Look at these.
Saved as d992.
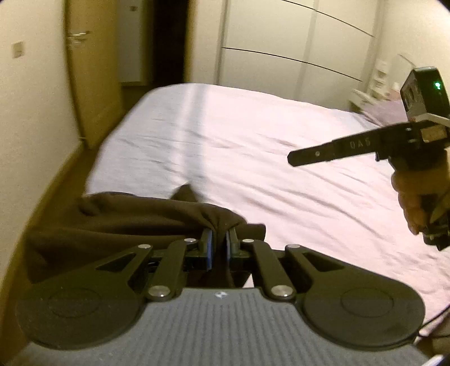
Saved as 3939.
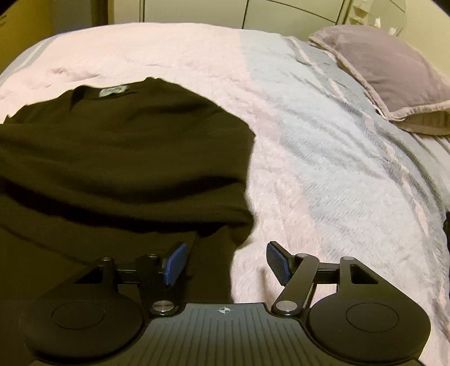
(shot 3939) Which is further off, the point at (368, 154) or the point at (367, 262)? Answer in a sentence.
Measured from the camera, the farther of the point at (368, 154) and the point at (367, 262) is the point at (368, 154).

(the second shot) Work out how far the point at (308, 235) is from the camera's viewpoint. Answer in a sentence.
Looking through the camera, the point at (308, 235) is about 21.9 cm away.

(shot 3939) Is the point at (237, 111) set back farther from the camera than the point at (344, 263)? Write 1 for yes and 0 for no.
1

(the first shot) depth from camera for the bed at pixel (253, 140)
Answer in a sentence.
The depth of the bed at pixel (253, 140) is 84.1 cm.

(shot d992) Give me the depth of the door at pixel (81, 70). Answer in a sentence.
The door at pixel (81, 70) appears at a camera distance of 138.7 cm.

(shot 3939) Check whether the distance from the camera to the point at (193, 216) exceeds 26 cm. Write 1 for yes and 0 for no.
0

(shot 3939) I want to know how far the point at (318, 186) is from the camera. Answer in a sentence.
The range from the camera to the point at (318, 186) is 26.0 cm.

